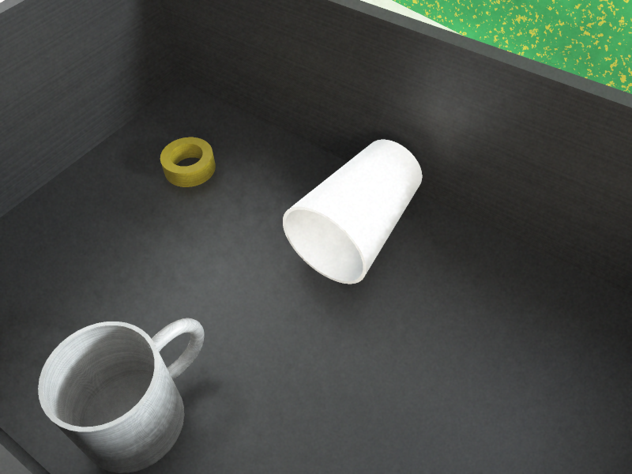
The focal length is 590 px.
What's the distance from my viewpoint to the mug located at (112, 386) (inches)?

18 in

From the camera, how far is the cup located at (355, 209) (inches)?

18 in

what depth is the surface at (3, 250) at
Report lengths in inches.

21 in

